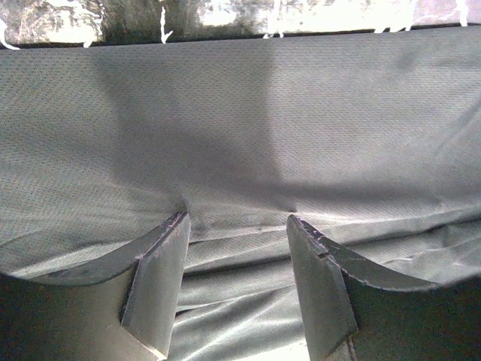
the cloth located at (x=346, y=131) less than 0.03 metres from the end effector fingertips no
